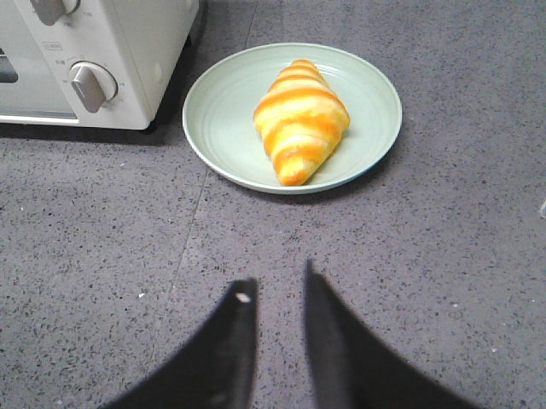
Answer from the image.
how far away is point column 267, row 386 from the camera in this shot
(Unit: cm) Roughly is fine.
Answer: approximately 26 cm
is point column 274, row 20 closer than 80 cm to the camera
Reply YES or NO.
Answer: YES
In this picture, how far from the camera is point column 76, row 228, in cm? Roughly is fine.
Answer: approximately 34 cm
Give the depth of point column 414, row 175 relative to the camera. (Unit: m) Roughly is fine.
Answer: approximately 0.36 m
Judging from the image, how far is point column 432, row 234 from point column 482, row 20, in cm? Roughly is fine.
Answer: approximately 33 cm
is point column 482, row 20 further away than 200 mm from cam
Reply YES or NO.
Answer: YES
